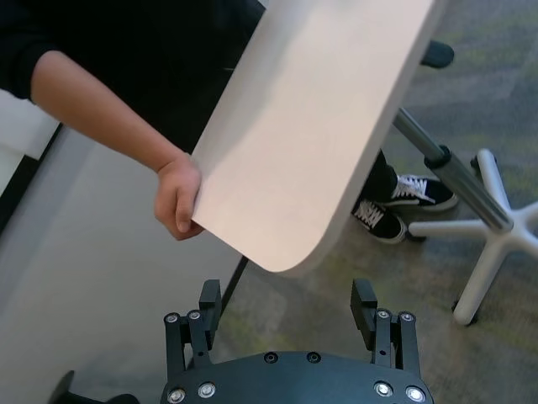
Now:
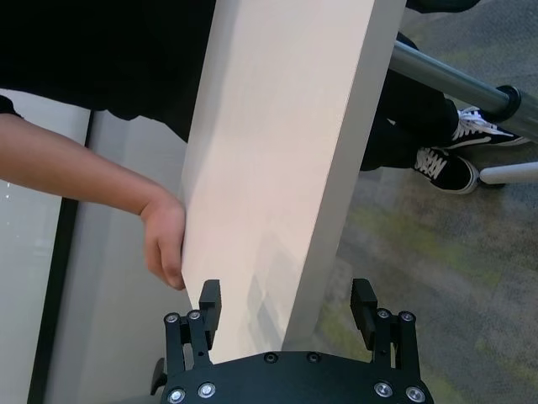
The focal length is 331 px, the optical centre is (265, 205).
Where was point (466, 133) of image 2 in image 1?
[402, 194]
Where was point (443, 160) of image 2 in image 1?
[381, 213]
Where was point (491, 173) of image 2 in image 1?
[417, 226]
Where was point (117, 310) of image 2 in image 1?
[33, 309]
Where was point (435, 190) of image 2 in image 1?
[370, 239]
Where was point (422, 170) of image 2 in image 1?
[363, 219]
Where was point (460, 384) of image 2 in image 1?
out of view
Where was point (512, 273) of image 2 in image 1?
[424, 310]
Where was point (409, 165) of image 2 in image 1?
[354, 212]
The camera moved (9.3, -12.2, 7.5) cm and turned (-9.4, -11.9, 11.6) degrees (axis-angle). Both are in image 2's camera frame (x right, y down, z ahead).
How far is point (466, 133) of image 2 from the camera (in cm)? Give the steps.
In image 1: (402, 194)
Lens distortion: small
With the camera's turn undone = (402, 194) rotated by (9.4, 11.9, -11.6) degrees = (485, 95)
Disparity in y = 95 - 133 = -38 px
Pixels from centre = 95 - 205 = -110 px
Depth = (focal length * move down - pixels from centre * move ahead) / disparity = (331 * (-12.2) - (-110) * 7.5) / (-38) = (-4038.2 - (-825)) / (-38) = -3213.2 / (-38) = 84.6 cm
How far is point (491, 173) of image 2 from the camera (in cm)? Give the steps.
In image 1: (417, 226)
Lens distortion: small
With the camera's turn undone = (417, 226) rotated by (9.4, 11.9, -11.6) degrees = (508, 128)
Disparity in y = 128 - 173 = -45 px
Pixels from centre = 128 - 205 = -77 px
Depth = (focal length * move down - pixels from centre * move ahead) / disparity = (331 * (-12.2) - (-77) * 7.5) / (-45) = (-4038.2 - (-577.5)) / (-45) = -3460.7 / (-45) = 76.9 cm
